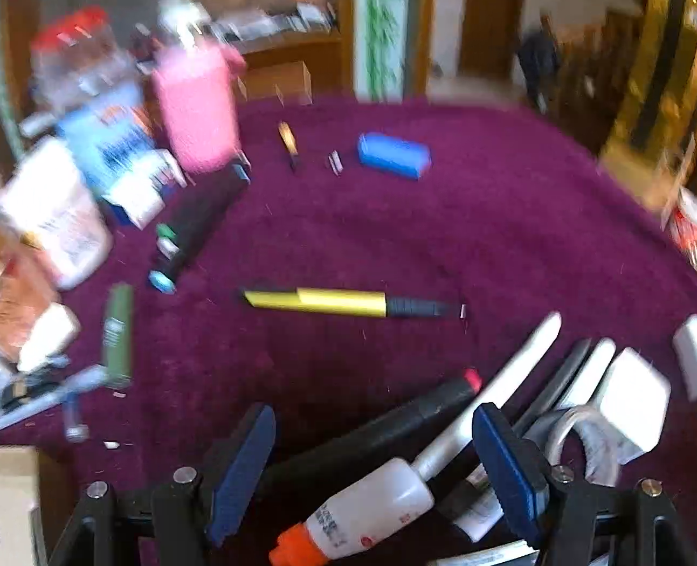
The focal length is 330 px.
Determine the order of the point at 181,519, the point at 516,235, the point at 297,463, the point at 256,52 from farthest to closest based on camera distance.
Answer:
1. the point at 256,52
2. the point at 516,235
3. the point at 297,463
4. the point at 181,519

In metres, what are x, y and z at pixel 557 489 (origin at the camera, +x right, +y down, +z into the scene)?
(0.050, 0.049, 0.057)

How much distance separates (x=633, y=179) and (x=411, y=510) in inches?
84.94

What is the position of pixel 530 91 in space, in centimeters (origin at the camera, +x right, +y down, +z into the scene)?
(163.1, -185.6, 238.6)

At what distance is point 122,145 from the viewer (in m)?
0.26

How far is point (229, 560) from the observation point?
0.10 metres

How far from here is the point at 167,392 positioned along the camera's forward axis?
159 millimetres

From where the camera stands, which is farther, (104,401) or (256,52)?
(256,52)

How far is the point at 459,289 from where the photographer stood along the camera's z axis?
204mm

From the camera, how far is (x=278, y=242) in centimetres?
24.0

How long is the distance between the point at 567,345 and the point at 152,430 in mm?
248

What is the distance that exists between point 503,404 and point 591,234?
0.21m

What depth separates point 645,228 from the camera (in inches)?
10.05

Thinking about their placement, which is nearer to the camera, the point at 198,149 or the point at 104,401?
the point at 104,401

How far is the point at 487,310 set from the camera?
0.626 ft

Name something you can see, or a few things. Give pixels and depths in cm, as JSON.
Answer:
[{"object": "orange cap", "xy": [300, 549], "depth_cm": 9.4}, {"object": "white stylus-like stick", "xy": [505, 381], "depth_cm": 14.7}, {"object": "blue battery pack", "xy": [395, 154], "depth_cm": 31.1}, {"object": "yellow utility knife", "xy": [338, 303], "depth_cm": 19.2}]

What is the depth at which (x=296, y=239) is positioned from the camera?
9.57 inches

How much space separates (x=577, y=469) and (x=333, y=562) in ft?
0.42
